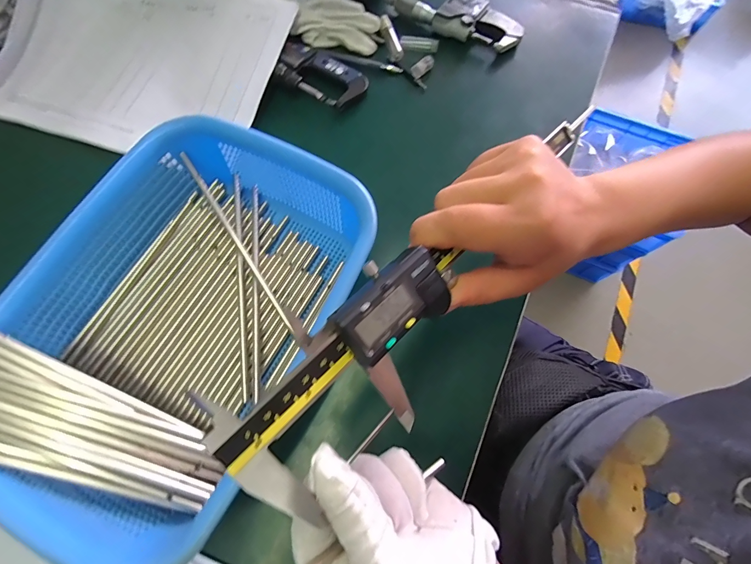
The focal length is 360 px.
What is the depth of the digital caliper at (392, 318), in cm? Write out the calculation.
Edge pixels: (207, 449), (593, 107)
True span ≈ 28.3 cm
Span in the image = √((593 − 207)² + (449 − 107)²) = 516 px
Distance = focal length × true span / span in the image = 360 × 28.3 / 516 = 19.7 cm
